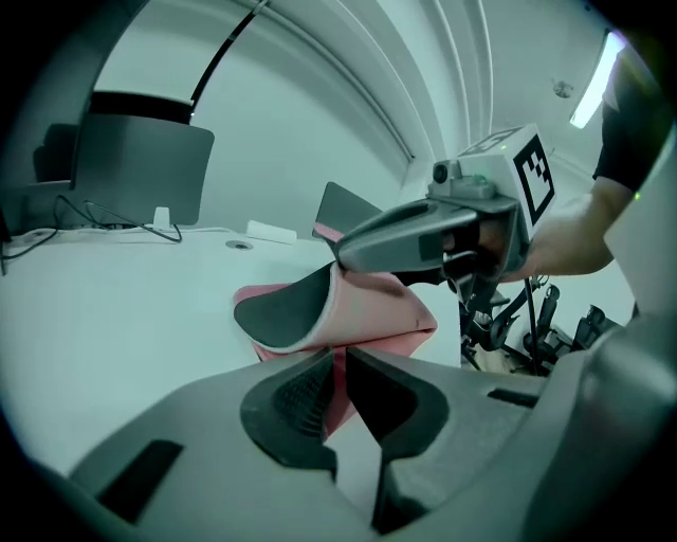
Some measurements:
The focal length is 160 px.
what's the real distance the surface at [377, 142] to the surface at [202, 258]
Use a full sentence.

The distance separating the surface at [377, 142] and the surface at [202, 258] is roughly 1.372 m.

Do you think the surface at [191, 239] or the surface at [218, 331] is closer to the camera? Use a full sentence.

From the camera's viewpoint, the closer of the surface at [191, 239] and the surface at [218, 331] is the surface at [218, 331].

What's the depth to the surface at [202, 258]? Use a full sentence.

The z-distance from the camera to the surface at [202, 258] is 0.237 m.

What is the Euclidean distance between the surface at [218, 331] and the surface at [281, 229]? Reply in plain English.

Straight-line distance, the surface at [218, 331] to the surface at [281, 229]: 0.421 m.

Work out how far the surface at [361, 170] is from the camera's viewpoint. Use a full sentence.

The depth of the surface at [361, 170] is 1.069 m.

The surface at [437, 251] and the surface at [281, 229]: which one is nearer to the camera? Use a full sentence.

Between the surface at [281, 229] and the surface at [437, 251], the nearer to the camera turns out to be the surface at [437, 251].

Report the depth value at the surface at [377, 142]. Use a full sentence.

The z-distance from the camera to the surface at [377, 142] is 1.044 m.

